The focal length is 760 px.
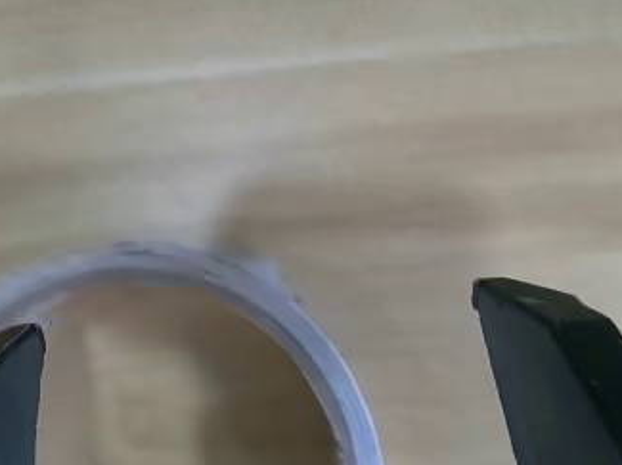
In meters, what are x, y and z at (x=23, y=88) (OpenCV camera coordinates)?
(-0.057, -0.029, 0.145)

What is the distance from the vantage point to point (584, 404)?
3.60 inches

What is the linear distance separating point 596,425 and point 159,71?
0.101 metres

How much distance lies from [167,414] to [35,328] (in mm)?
37

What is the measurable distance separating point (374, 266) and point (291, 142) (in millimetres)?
29

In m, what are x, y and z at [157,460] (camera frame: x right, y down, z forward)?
(-0.030, 0.044, 0.141)

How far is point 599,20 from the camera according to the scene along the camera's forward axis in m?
0.161

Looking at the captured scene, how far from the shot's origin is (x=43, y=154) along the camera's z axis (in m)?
0.144

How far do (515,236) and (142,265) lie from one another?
2.87 inches

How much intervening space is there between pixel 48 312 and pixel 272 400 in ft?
0.156

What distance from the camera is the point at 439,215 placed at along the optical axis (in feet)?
0.502

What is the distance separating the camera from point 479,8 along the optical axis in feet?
0.517

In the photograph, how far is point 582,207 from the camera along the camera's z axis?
157 millimetres

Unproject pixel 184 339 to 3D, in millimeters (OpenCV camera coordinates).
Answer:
(-25, 21, 144)

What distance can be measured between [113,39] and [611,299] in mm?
110

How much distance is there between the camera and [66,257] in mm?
142

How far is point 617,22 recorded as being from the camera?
161 millimetres

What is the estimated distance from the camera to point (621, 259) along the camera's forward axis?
0.515ft
